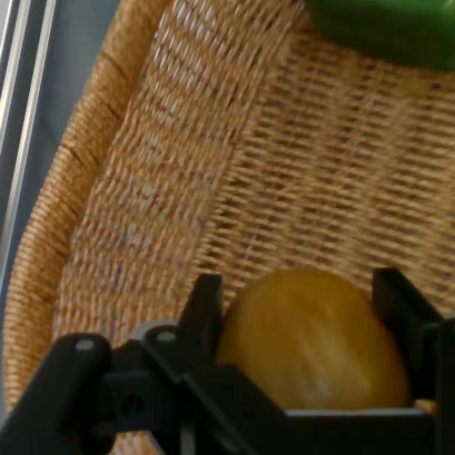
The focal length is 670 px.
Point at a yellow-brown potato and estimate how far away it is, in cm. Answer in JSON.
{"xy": [303, 332], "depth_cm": 15.3}
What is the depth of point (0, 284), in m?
0.438
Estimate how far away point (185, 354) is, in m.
0.128
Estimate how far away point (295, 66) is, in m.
0.323
